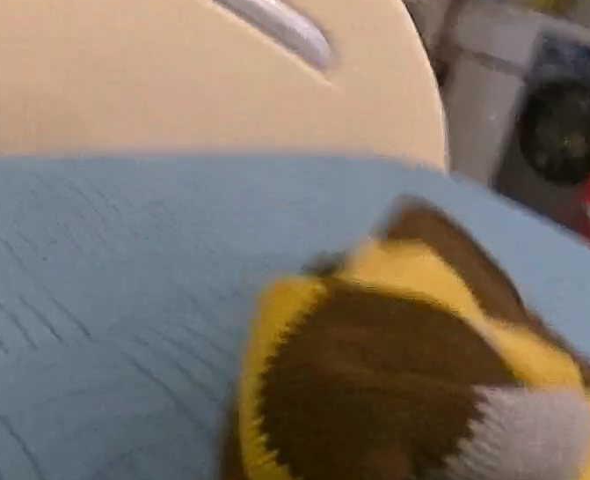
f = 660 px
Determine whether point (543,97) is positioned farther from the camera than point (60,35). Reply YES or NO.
YES
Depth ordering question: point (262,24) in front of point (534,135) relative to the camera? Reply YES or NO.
YES
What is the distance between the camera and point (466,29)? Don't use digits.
two hundred eighty-eight centimetres
